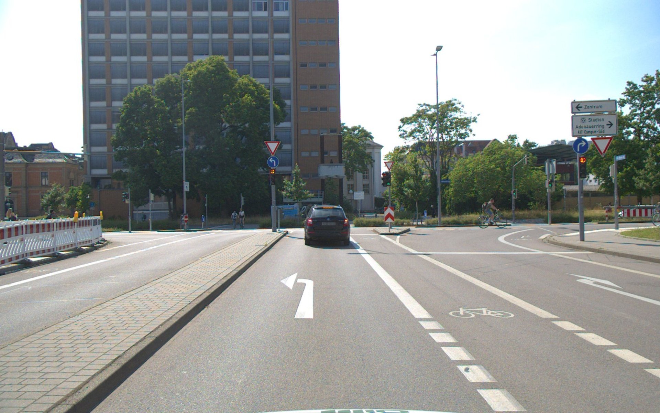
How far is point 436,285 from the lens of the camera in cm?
1053

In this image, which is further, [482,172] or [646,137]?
[646,137]

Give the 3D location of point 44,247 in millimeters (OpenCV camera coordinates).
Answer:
(-8842, 1298, 16871)

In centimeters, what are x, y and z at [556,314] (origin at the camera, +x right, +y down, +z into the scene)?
(313, 149, 785)

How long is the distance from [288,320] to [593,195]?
241 ft

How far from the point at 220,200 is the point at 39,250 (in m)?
50.7

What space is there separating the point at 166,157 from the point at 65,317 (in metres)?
63.3

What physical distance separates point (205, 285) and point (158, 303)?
1622 millimetres

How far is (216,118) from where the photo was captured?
66.9 metres

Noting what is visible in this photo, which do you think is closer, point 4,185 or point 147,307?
point 147,307

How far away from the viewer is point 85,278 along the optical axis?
11.9 metres

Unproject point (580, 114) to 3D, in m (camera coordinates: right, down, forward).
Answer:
(9.50, -3.28, 21.50)

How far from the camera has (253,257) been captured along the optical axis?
14.5m

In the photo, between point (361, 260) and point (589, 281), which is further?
point (361, 260)

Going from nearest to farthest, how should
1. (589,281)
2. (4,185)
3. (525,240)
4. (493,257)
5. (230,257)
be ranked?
(589,281) < (230,257) < (493,257) < (525,240) < (4,185)

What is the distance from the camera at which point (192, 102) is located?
66851 mm

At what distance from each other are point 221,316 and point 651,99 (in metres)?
66.8

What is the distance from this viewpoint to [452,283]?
10898 millimetres

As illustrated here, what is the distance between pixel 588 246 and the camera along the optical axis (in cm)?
1921

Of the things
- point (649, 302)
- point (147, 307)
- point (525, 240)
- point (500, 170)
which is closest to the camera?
point (147, 307)

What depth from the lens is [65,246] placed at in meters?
18.5

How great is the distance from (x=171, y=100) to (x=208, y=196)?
17.4 m

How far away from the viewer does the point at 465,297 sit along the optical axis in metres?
9.14
